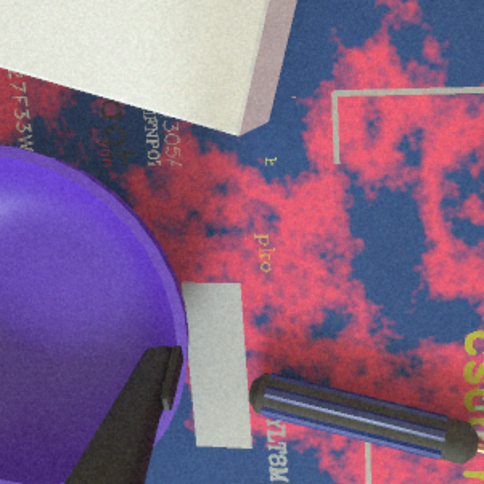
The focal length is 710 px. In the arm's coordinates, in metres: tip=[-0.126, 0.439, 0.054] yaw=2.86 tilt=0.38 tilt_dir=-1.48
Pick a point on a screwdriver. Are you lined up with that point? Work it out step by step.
Screwdriver: pixel (397, 426)
Spot straight below the gripper: (398, 279)
Error right in the picture ~ 0.001 m
Error up in the picture ~ -0.040 m
Picture right, in the arm's axes = (cos(yaw), sin(yaw)) = (cos(2.86), sin(2.86)) = (-0.961, 0.278)
Picture up, in the arm's axes = (-sin(yaw), cos(yaw)) = (-0.278, -0.961)
Move = error right * picture right + error up * picture up = 0.001 * (-0.961, 0.278) + (-0.040) * (-0.278, -0.961) = (0.010, 0.039) m
Goal = tip + move = (-0.126, 0.439) + (0.010, 0.039) = (-0.116, 0.478) m
Distance to move = sqrt(0.010**2 + 0.039**2) = 0.040 m
Lined up (within 0.02 m)? 0.040 >= 0.02, so no
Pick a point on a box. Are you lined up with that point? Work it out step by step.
Box: pixel (134, 2)
Spot straight below the gripper: (398, 279)
Error right in the picture ~ -0.059 m
Error up in the picture ~ 0.075 m
Picture right, in the arm's axes = (cos(yaw), sin(yaw)) = (cos(2.86), sin(2.86)) = (-0.961, 0.278)
Picture up, in the arm's axes = (-sin(yaw), cos(yaw)) = (-0.278, -0.961)
Move = error right * picture right + error up * picture up = -0.059 * (-0.961, 0.278) + 0.075 * (-0.278, -0.961) = (0.036, -0.088) m
Goal = tip + move = (-0.126, 0.439) + (0.036, -0.088) = (-0.090, 0.351) m
Distance to move = sqrt(0.036**2 + (-0.088)**2) = 0.095 m
Lined up (within 0.02 m)? 0.095 >= 0.02, so no
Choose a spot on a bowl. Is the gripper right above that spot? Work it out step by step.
Bowl: pixel (34, 312)
Spot straight below the gripper: (398, 279)
Error right in the picture ~ -0.111 m
Error up in the picture ~ -0.015 m
Picture right, in the arm's axes = (cos(yaw), sin(yaw)) = (cos(2.86), sin(2.86)) = (-0.961, 0.278)
Picture up, in the arm's axes = (-sin(yaw), cos(yaw)) = (-0.278, -0.961)
Move = error right * picture right + error up * picture up = -0.111 * (-0.961, 0.278) + (-0.015) * (-0.278, -0.961) = (0.111, -0.016) m
Goal = tip + move = (-0.126, 0.439) + (0.111, -0.016) = (-0.015, 0.423) m
Distance to move = sqrt(0.111**2 + (-0.016)**2) = 0.112 m
Lined up (within 0.02 m)? 0.112 >= 0.02, so no
